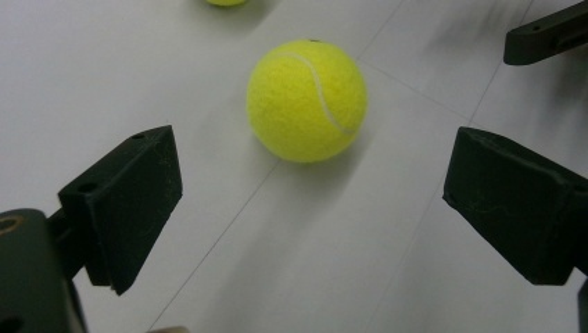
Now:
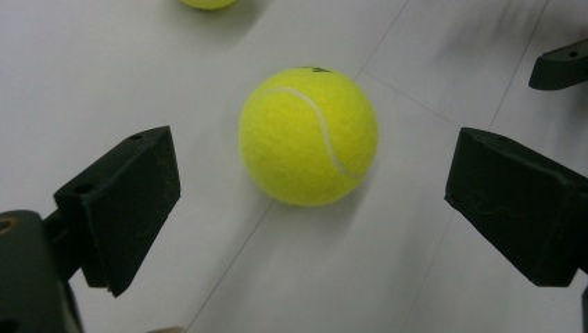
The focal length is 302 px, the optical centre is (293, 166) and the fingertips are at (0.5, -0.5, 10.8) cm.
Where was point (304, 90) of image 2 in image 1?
[301, 53]
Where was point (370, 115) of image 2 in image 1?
[359, 78]
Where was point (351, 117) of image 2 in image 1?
[341, 75]
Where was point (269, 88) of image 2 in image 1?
[273, 54]
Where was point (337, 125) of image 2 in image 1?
[329, 81]
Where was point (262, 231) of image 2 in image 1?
[262, 194]
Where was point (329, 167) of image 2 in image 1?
[322, 116]
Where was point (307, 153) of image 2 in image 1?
[303, 103]
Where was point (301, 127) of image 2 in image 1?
[298, 81]
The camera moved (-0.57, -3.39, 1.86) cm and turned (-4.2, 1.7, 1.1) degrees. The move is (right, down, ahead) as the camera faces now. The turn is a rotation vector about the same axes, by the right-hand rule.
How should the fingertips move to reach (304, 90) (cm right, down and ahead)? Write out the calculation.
Match in image 1: (301, 53)
Lens distortion: small
Corrected for the turn = (301, 53) rotated by (4.2, -1.7, -1.1) degrees = (290, 27)
Disparity in y = 27 - 90 = -63 px
Pixels from centre = 27 - 166 = -139 px
Depth = (focal length * move down - pixels from centre * move ahead) / disparity = (302 * (-3.39) - (-139) * 1.86) / (-63) = (-1023.78 - (-258.54)) / (-63) = -765.24 / (-63) = 12.1 cm
Right of the camera = (x - centre x) * depth / focal length = (304 - 293) * 12.1 / 302 = 0.4 cm
Down from the camera = (y - centre y) * depth / focal length = (90 - 166) * 12.1 / 302 = -3.0 cm
Offset = (right, down, depth) - fingertips = (0.4, -3.0, 12.1) - (0.5, -0.5, 10.8) = (-0.1, -2.5, 1.3) cm
Between the fingers? no
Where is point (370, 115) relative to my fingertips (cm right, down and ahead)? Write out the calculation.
Match in image 1: (359, 78)
Lens distortion: small
Corrected for the turn = (359, 78) rotated by (4.2, -1.7, -1.1) degrees = (349, 53)
Disparity in y = 53 - 115 = -62 px
Pixels from centre = 53 - 166 = -113 px
Depth = (focal length * move down - pixels from centre * move ahead) / disparity = (302 * (-3.39) - (-113) * 1.86) / (-62) = (-1023.78 - (-210.18)) / (-62) = -813.6 / (-62) = 13.1 cm
Right of the camera = (x - centre x) * depth / focal length = (370 - 293) * 13.1 / 302 = 3.3 cm
Down from the camera = (y - centre y) * depth / focal length = (115 - 166) * 13.1 / 302 = -2.2 cm
Offset = (right, down, depth) - fingertips = (3.3, -2.2, 13.1) - (0.5, -0.5, 10.8) = (2.8, -1.7, 2.3) cm
Between the fingers? no
